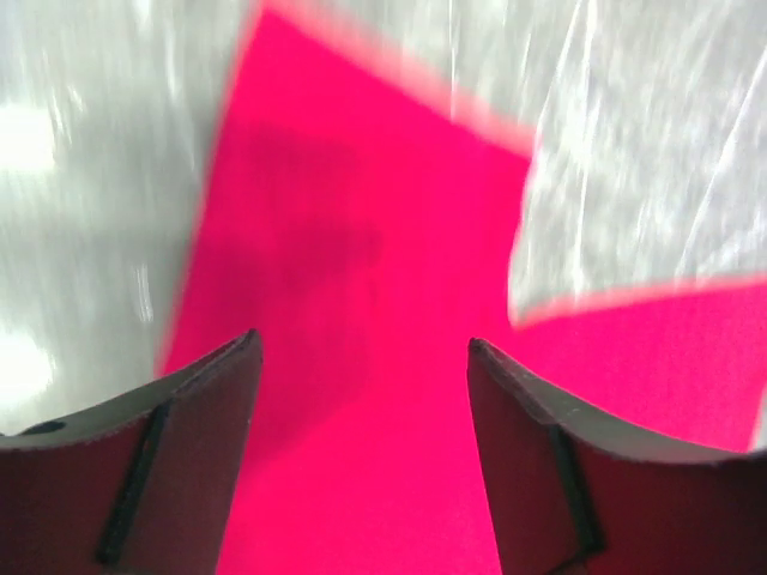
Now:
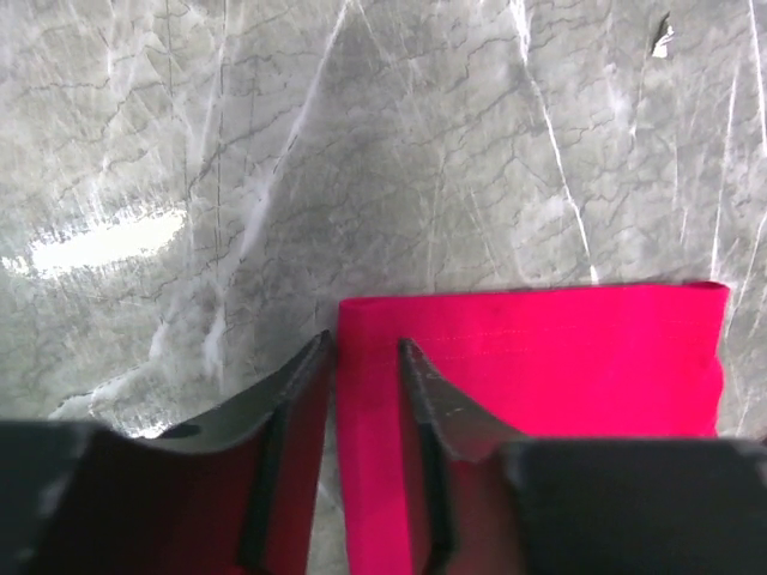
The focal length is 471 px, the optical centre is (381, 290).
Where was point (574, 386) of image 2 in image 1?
[423, 182]
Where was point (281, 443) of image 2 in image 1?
on the gripper
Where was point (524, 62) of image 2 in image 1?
out of view
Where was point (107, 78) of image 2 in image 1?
out of view
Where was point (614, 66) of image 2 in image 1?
out of view
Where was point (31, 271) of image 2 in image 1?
out of view
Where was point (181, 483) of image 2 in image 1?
on the gripper
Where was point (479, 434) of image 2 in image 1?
on the gripper
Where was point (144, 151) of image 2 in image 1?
out of view
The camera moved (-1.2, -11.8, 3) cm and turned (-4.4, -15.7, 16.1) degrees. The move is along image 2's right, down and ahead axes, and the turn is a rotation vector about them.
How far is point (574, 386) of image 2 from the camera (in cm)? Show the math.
Match in image 1: (423, 182)
Lens distortion: small
Without the rotation = (423, 182) rotated by (4.4, 15.7, -16.1) degrees = (520, 109)
Disparity in y = 109 - 386 = -277 px
Pixels from centre = 109 - 290 = -181 px
Depth = (focal length * move down - pixels from centre * move ahead) / disparity = (471 * (-11.8) - (-181) * 3) / (-277) = (-5557.8 - (-543)) / (-277) = -5014.8 / (-277) = 18.1 cm
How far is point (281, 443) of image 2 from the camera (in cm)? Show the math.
Match in image 1: it moves with the camera, so can't triangulate
Estimated depth ~ 8.1 cm
